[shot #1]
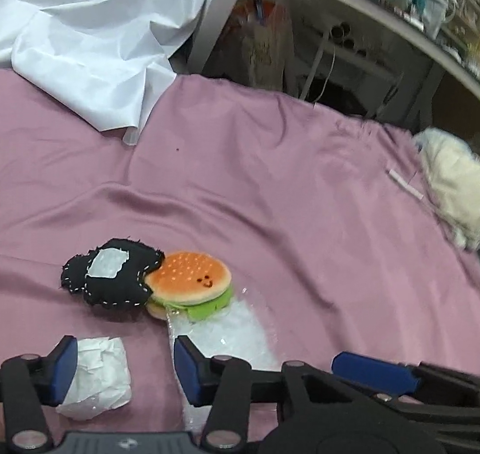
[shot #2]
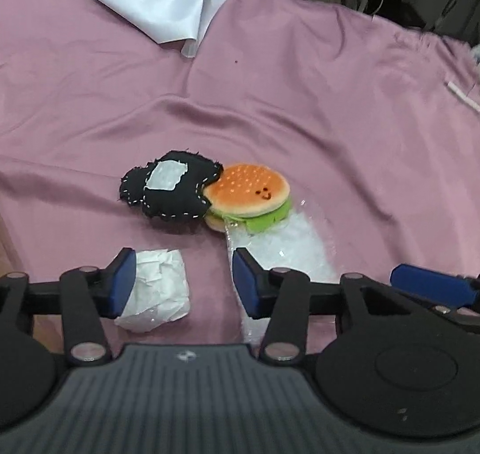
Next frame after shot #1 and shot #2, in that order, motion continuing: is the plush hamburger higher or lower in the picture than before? higher
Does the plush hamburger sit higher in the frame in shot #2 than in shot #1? yes
